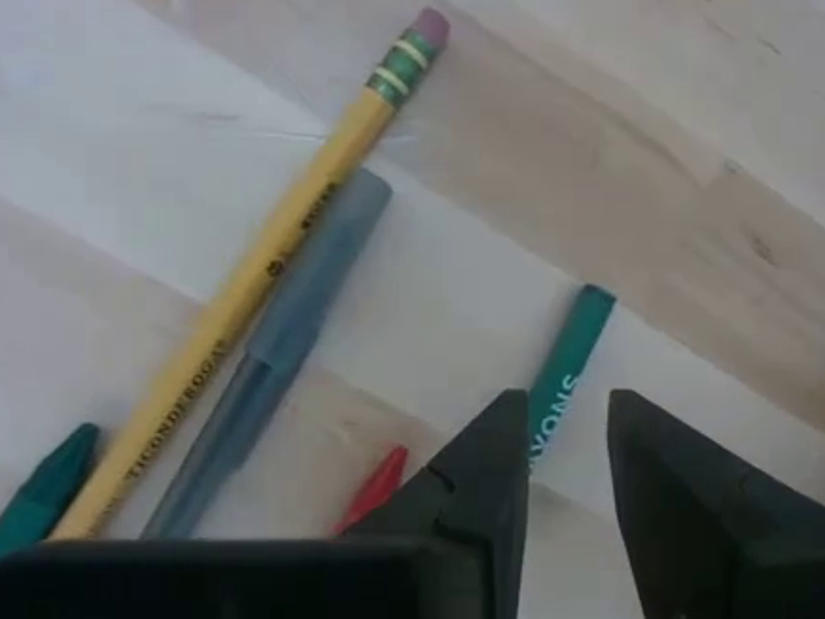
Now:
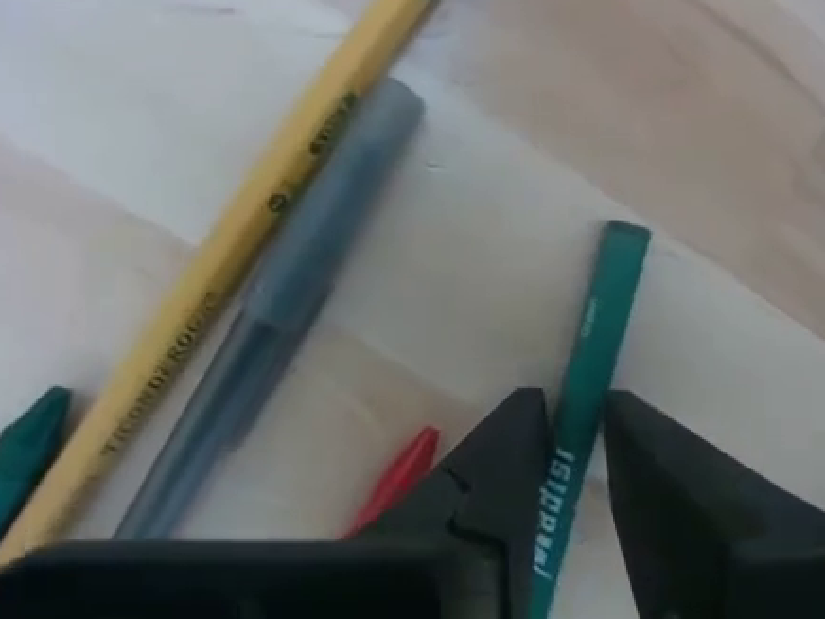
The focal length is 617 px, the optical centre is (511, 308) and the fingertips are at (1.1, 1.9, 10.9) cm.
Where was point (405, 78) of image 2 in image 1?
[375, 169]
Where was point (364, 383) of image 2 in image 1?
[344, 412]
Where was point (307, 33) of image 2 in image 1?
[291, 135]
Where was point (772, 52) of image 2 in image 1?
[658, 144]
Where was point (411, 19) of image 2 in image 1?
[380, 125]
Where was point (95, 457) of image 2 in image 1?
[120, 480]
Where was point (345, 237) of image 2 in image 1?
[329, 295]
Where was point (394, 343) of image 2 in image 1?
[369, 378]
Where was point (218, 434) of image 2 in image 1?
[225, 456]
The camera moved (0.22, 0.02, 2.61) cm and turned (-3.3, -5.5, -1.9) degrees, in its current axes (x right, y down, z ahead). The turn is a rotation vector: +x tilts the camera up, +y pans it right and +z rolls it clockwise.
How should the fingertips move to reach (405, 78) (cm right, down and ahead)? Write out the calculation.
In image 1: (375, 169)
Lens distortion: small
With the camera's turn undone = (375, 169) rotated by (3.3, 5.5, 1.9) degrees = (440, 130)
Shift in y = 130 − 78 = 52 px
Pixels from centre = 130 − 308 = -178 px
Depth = (focal length × move down − pixels from centre × move ahead) ÷ shift = (617 × 0.02 − (-178) × 2.61) ÷ 52 = (12.34 − (-464.58)) ÷ 52 = 476.92 ÷ 52 = 9.2 cm
Right of the camera = (x − centre x) × depth ÷ focal length = (405 − 511) × 9.2 ÷ 617 = -1.6 cm
Down from the camera = (y − centre y) × depth ÷ focal length = (78 − 308) × 9.2 ÷ 617 = -3.4 cm
From the fingertips = (right, down, depth) − fingertips = (-1.6, -3.4, 9.2) − (1.1, 1.9, 10.9) = (-2.7, -5.3, -1.7) cm
Would closing now pinch that exact spot? no
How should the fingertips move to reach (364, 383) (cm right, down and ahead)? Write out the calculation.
In image 1: (344, 412)
Lens distortion: small
With the camera's turn undone = (344, 412) rotated by (3.3, 5.5, 1.9) degrees = (405, 370)
Shift in x = 405 − 364 = 41 px
Pixels from centre = 405 − 511 = -106 px
Depth = (focal length × move right − pixels from centre × move ahead) ÷ shift = (617 × 0.22 − (-106) × 2.61) ÷ 41 = (135.74 − (-276.66)) ÷ 41 = 412.4 ÷ 41 = 10.1 cm
Right of the camera = (x − centre x) × depth ÷ focal length = (364 − 511) × 10.1 ÷ 617 = -2.4 cm
Down from the camera = (y − centre y) × depth ÷ focal length = (383 − 308) × 10.1 ÷ 617 = 1.2 cm
From the fingertips = (right, down, depth) − fingertips = (-2.4, 1.2, 10.1) − (1.1, 1.9, 10.9) = (-3.5, -0.7, -0.8) cm
Would closing now pinch that exact spot? maybe
